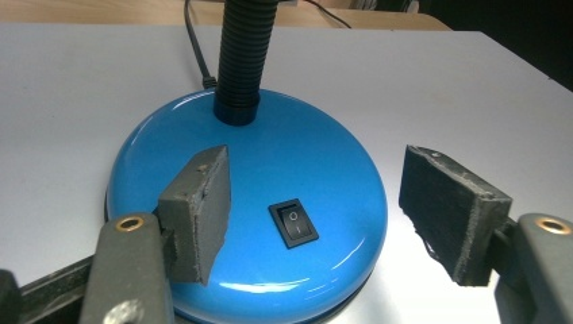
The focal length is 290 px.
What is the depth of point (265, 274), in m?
0.113
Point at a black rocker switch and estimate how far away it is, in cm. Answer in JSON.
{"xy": [291, 219], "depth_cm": 12.7}
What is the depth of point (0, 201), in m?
0.131
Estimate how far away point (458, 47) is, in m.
0.379
